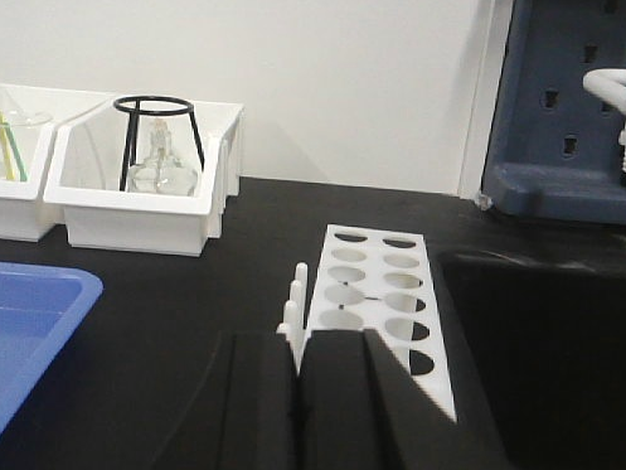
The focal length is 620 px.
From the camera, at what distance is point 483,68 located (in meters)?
0.780

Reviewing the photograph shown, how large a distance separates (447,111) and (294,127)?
20.2cm

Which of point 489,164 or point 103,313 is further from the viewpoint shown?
point 489,164

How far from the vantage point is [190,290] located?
544mm

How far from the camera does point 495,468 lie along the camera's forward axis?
76mm

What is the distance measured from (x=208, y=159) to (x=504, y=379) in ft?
1.310

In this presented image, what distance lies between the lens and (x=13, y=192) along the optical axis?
568 mm

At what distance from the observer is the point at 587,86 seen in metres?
0.609

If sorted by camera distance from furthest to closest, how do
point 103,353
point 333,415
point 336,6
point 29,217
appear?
point 336,6 → point 29,217 → point 103,353 → point 333,415

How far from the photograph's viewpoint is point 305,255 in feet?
2.060

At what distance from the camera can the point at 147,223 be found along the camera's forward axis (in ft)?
1.917

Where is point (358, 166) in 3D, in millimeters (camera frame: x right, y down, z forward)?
(61, -92, 845)

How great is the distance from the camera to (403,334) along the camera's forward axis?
1.052 ft

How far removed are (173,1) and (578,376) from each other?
0.645 m

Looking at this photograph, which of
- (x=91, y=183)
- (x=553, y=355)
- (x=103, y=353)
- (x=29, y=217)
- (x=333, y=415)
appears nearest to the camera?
(x=333, y=415)

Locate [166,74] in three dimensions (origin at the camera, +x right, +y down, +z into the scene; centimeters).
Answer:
(-19.1, -21.0, 80.7)

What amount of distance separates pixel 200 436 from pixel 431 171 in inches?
30.95

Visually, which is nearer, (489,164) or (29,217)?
(29,217)

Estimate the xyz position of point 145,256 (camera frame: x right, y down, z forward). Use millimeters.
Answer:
(-161, 21, 599)

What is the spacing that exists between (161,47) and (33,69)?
177 mm

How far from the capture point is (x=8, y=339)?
0.451 meters

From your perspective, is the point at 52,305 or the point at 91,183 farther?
the point at 91,183

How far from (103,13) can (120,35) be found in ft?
0.108
